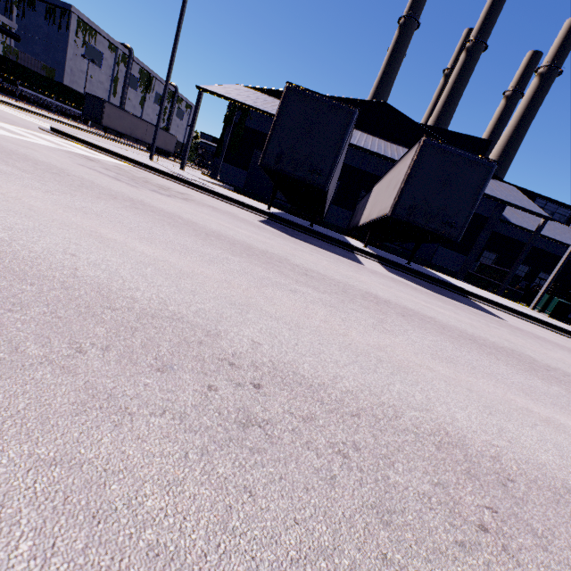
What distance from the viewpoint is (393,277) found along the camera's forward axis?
9.05 m

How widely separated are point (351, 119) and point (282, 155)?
259 cm

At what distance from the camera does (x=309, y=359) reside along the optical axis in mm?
2254

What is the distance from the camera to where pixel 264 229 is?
864 centimetres

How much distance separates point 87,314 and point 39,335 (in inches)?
12.6

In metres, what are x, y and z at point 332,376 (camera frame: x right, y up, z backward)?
(0.35, -0.68, -2.15)

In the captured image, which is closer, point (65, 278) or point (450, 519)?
point (450, 519)

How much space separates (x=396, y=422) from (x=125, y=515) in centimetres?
161

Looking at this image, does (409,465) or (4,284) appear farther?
(4,284)

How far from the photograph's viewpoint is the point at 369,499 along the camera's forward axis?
1283 millimetres

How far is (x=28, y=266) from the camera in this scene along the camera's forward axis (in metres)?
2.04

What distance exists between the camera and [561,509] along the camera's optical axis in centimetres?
168

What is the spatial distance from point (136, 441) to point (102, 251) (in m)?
2.22

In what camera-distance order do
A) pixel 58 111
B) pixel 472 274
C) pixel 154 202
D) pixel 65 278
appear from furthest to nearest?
pixel 58 111
pixel 472 274
pixel 154 202
pixel 65 278

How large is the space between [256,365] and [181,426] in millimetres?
706

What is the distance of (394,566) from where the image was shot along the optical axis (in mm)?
1058

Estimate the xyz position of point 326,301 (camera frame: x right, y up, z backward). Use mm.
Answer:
(576, -217, -3961)

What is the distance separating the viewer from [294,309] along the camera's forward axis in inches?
126

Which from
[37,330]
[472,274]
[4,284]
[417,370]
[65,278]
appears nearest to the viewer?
[37,330]

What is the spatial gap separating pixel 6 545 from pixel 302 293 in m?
3.33

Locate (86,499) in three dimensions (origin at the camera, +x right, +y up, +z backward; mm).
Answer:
(-633, -681, -910)

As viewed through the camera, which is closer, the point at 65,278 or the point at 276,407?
the point at 276,407

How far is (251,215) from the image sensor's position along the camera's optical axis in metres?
11.2
